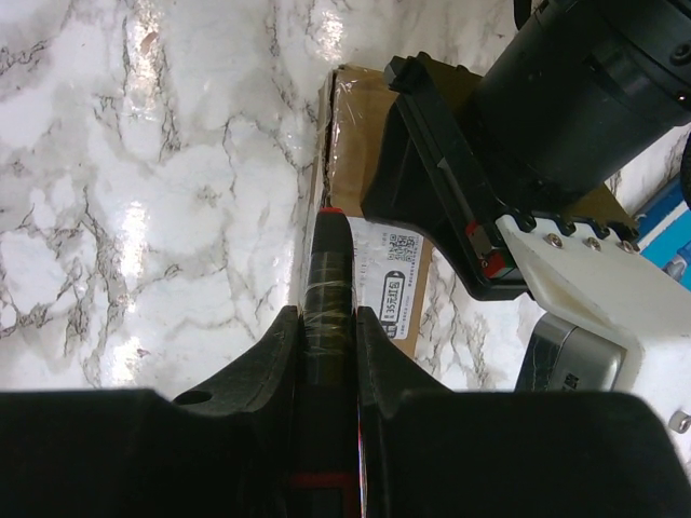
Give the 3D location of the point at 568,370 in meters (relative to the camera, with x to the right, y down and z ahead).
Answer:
(0.055, 0.028, 0.106)

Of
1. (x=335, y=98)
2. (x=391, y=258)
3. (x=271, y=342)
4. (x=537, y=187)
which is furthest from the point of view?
(x=391, y=258)

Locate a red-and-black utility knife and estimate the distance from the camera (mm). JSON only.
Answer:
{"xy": [328, 270], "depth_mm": 150}

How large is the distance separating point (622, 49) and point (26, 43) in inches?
12.78

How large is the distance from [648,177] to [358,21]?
0.925 ft

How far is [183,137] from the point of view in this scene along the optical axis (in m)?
0.293

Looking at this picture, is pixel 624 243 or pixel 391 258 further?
pixel 391 258

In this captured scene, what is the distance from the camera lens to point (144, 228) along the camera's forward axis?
30.1cm

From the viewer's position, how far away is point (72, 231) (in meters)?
0.293

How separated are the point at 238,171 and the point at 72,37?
0.425 feet

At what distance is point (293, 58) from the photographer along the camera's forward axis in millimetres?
294

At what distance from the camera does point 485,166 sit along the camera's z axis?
134 mm

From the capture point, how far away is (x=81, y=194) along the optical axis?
289 mm

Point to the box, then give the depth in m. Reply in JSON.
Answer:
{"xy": [356, 119], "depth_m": 0.236}

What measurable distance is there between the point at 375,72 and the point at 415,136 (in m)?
0.092

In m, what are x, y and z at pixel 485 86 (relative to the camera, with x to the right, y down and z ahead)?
(0.047, -0.060, 0.146)

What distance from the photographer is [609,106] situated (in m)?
0.118

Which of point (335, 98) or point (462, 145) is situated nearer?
point (462, 145)

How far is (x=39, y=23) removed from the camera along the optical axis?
26.2 centimetres
